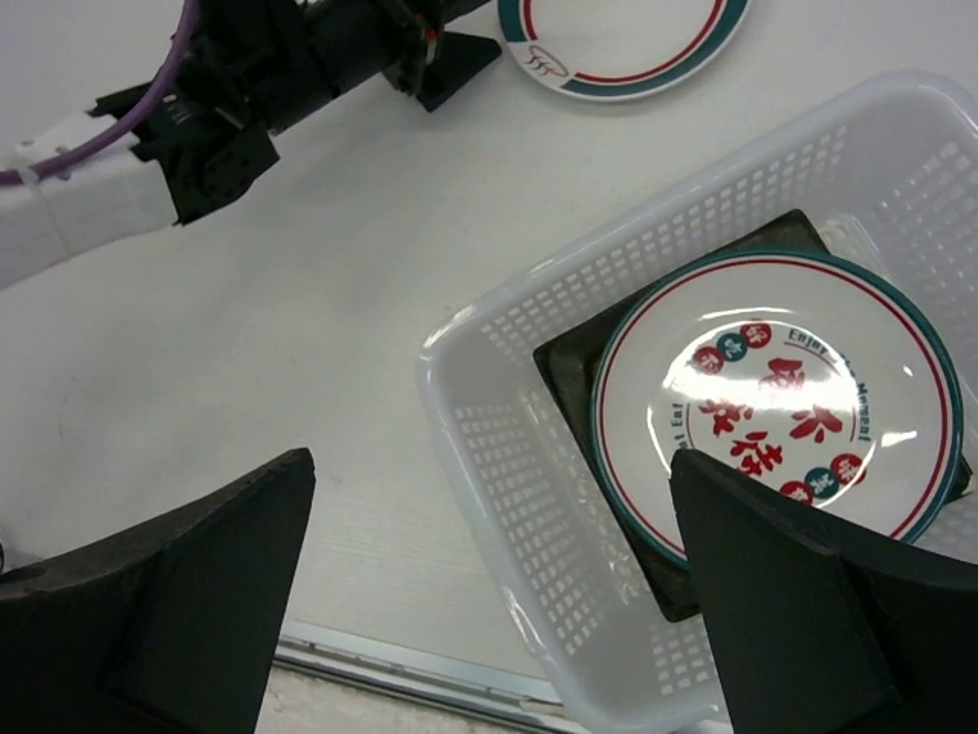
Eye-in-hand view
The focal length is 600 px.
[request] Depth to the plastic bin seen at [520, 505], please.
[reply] Somewhere near 38.3 centimetres.
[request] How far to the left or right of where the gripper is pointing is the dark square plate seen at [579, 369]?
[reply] For the dark square plate seen at [579, 369]: 6.1 centimetres right.
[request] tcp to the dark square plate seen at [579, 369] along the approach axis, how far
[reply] Still 19.4 centimetres.
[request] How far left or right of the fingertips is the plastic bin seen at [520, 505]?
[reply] Roughly 1.8 centimetres right.
